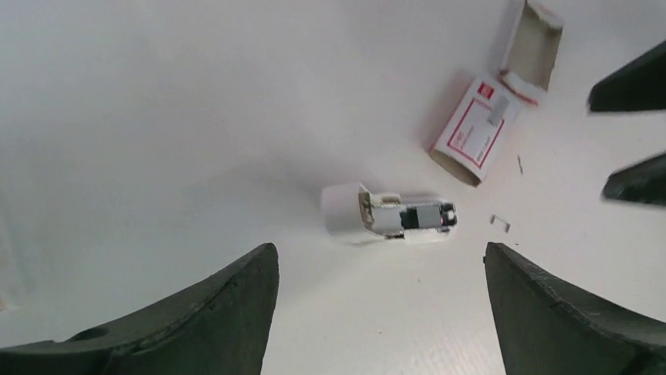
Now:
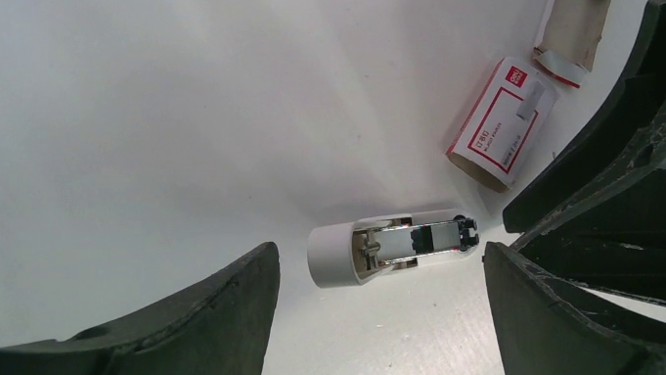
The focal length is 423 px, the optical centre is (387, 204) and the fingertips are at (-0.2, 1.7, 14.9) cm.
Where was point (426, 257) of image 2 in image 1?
[412, 233]
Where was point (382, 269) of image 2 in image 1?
[378, 235]
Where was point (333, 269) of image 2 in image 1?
[345, 218]
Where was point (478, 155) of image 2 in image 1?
[455, 151]
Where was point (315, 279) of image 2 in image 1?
[329, 229]
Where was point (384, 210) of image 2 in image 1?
[375, 190]
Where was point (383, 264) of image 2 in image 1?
[377, 233]
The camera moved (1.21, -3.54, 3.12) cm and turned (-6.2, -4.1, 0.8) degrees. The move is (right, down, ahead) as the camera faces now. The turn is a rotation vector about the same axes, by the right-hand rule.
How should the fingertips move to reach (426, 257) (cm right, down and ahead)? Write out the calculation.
Match in image 1: (412, 233)
Lens distortion: small
Without the rotation = (412, 233) rotated by (6.2, 4.1, -0.8) degrees = (443, 187)
Disparity in y = 187 - 257 = -70 px
Pixels from centre = 187 - 204 = -17 px
Depth = (focal length * move down - pixels from centre * move ahead) / disparity = (423 * (-3.54) - (-17) * 3.12) / (-70) = (-1497.42 - (-53.04)) / (-70) = -1444.38 / (-70) = 20.6 cm
Right of the camera = (x - centre x) * depth / focal length = (426 - 387) * 20.6 / 423 = 1.9 cm
Down from the camera = (y - centre y) * depth / focal length = (257 - 204) * 20.6 / 423 = 2.6 cm
Offset = (right, down, depth) - fingertips = (1.9, 2.6, 20.6) - (-0.2, 1.7, 14.9) = (2.1, 0.9, 5.7) cm
Between the fingers? no
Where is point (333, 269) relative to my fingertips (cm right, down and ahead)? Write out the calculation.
Match in image 1: (345, 218)
Lens distortion: small
Without the rotation = (345, 218) rotated by (6.2, 4.1, -0.8) degrees = (375, 173)
Disparity in y = 173 - 269 = -96 px
Pixels from centre = 173 - 204 = -31 px
Depth = (focal length * move down - pixels from centre * move ahead) / disparity = (423 * (-3.54) - (-31) * 3.12) / (-96) = (-1497.42 - (-96.72)) / (-96) = -1400.7 / (-96) = 14.6 cm
Right of the camera = (x - centre x) * depth / focal length = (333 - 387) * 14.6 / 423 = -1.9 cm
Down from the camera = (y - centre y) * depth / focal length = (269 - 204) * 14.6 / 423 = 2.2 cm
Offset = (right, down, depth) - fingertips = (-1.9, 2.2, 14.6) - (-0.2, 1.7, 14.9) = (-1.7, 0.5, -0.3) cm
Between the fingers? yes
